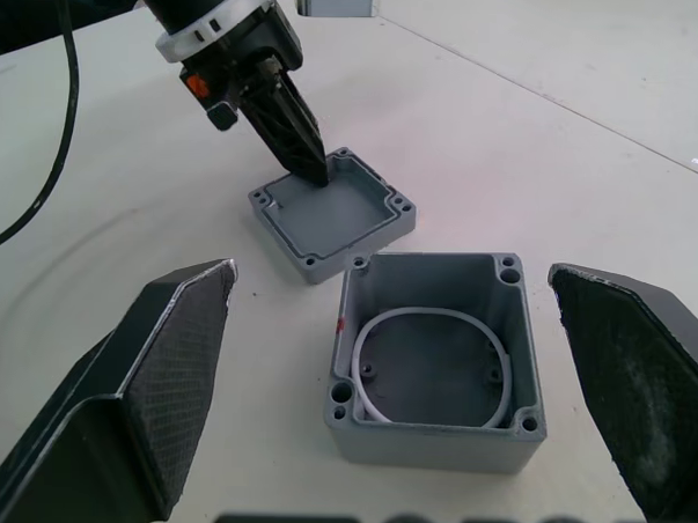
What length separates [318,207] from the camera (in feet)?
0.892

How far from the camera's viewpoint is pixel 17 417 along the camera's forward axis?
217mm

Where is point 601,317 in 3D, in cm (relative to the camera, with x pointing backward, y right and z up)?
(-8.3, 4.7, -1.0)

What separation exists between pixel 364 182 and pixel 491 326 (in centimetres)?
12.2

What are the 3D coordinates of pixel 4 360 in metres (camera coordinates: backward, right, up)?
(-0.241, -0.186, -0.053)

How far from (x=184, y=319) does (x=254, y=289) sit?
0.574 ft

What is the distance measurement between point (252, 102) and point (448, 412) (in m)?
0.178

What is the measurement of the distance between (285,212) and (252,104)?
0.213ft

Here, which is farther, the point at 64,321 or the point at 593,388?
the point at 64,321

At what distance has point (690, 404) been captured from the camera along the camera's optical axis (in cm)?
6.1

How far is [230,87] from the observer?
22.8 cm

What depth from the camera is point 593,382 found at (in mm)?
85

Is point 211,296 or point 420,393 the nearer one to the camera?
point 211,296

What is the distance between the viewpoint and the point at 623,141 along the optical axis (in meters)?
0.287

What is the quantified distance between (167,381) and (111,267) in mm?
236

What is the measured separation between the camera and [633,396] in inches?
2.83

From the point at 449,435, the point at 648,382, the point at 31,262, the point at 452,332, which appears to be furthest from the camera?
the point at 31,262

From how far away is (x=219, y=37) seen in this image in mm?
210

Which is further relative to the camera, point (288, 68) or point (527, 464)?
point (288, 68)

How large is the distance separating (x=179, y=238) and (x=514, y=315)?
20.2cm

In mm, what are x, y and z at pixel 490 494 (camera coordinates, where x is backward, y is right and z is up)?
(-171, 54, -89)

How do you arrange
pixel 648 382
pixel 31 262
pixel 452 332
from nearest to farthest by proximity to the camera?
pixel 648 382 < pixel 452 332 < pixel 31 262

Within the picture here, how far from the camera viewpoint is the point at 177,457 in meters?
0.072
